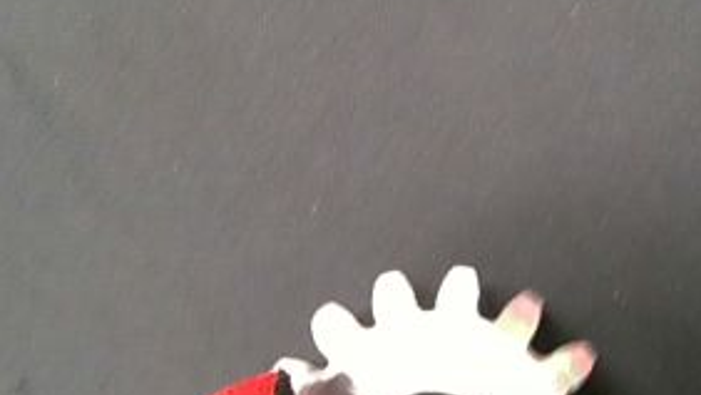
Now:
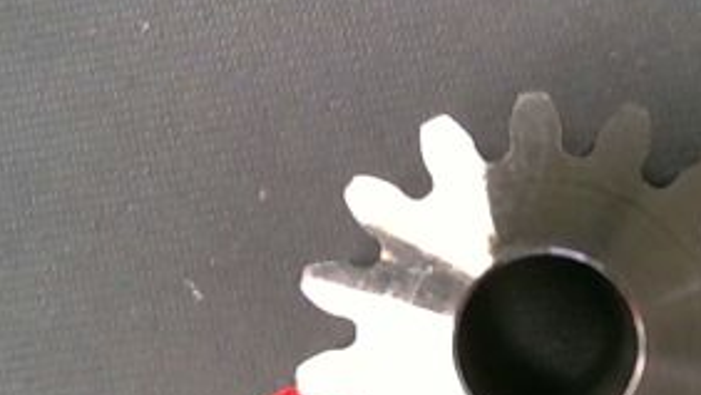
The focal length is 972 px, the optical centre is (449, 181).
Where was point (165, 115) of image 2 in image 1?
[327, 281]
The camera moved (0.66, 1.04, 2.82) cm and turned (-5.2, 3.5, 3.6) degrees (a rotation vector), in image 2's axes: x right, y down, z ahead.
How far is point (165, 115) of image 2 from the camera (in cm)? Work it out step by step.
Same point in image 1: (327, 281)
Lens distortion: small
With the camera's turn undone = (327, 281) rotated by (5.2, -3.5, -3.6) degrees = (271, 202)
Shift in x = 271 - 165 = 106 px
Pixels from centre = 271 - 449 = -178 px
Depth = (focal length * move right - pixels from centre * move ahead) / shift = (972 * 0.66 - (-178) * 2.82) / 106 = (641.52 - (-501.96)) / 106 = 1143.48 / 106 = 10.8 cm
